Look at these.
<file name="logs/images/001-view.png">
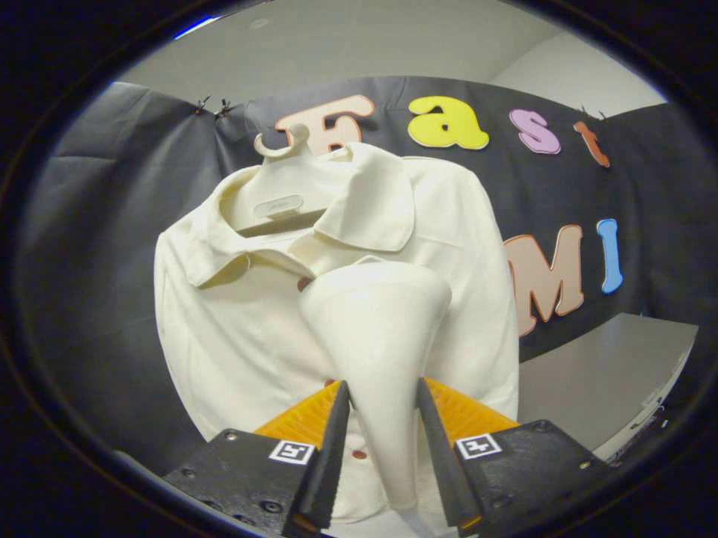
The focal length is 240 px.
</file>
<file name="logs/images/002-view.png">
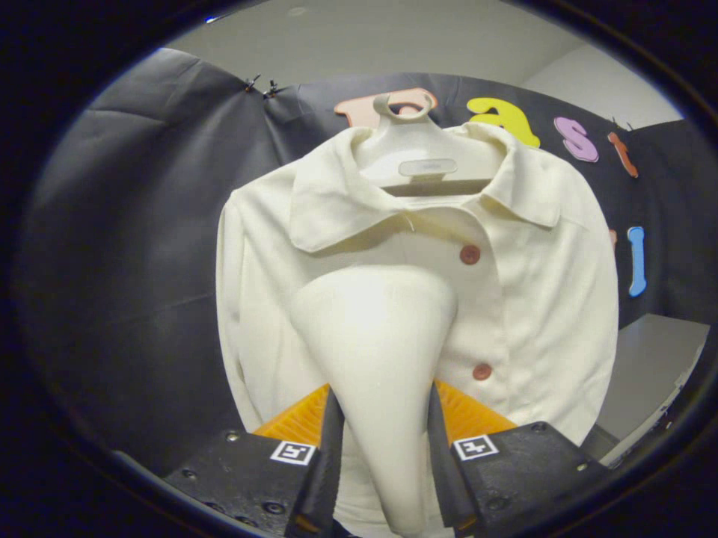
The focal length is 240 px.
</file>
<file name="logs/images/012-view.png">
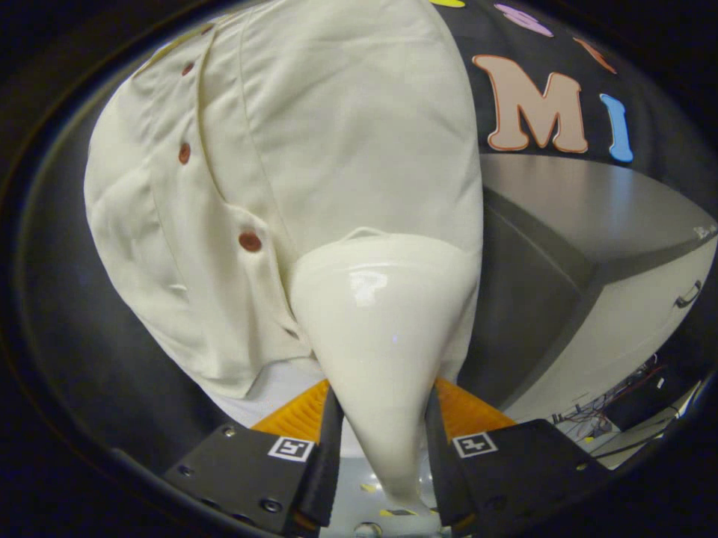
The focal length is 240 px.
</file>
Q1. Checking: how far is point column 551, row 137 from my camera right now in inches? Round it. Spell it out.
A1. twelve inches

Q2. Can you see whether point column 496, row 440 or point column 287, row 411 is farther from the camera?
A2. point column 287, row 411

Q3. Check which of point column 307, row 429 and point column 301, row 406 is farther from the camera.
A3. point column 301, row 406

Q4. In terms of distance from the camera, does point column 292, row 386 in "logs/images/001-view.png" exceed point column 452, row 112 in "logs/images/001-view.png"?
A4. no

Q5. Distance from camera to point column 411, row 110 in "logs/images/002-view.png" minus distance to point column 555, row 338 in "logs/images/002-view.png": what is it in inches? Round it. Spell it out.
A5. fourteen inches

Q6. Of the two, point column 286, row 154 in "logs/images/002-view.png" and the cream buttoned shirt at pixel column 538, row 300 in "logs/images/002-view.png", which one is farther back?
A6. point column 286, row 154 in "logs/images/002-view.png"

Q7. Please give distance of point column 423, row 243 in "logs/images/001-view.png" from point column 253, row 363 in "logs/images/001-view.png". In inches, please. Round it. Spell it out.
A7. seven inches

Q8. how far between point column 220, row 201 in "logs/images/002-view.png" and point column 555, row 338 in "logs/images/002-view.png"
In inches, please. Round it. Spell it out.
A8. twenty-three inches

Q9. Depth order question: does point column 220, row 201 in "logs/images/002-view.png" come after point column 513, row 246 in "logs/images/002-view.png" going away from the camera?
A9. yes

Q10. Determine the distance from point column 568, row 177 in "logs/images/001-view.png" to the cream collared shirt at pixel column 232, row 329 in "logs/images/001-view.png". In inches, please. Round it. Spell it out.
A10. thirty-six inches

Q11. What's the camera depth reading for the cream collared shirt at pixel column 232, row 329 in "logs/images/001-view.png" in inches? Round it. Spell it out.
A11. seven inches

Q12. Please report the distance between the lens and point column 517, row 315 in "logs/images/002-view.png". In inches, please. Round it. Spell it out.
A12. six inches

